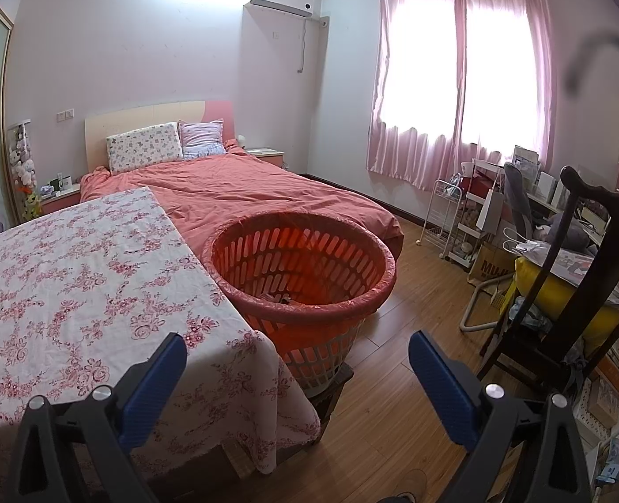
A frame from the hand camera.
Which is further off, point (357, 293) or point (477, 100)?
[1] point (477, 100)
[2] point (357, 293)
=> 1
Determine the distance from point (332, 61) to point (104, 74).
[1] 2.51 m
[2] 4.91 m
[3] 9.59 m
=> 1
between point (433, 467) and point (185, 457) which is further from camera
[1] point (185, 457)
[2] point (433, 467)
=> 2
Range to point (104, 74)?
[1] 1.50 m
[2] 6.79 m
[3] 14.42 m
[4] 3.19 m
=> 1
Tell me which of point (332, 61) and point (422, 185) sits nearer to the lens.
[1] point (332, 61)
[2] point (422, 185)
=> 2
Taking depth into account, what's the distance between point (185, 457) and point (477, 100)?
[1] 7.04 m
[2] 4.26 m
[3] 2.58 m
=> 3
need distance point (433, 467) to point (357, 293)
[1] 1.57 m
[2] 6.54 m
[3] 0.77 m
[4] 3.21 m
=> 3
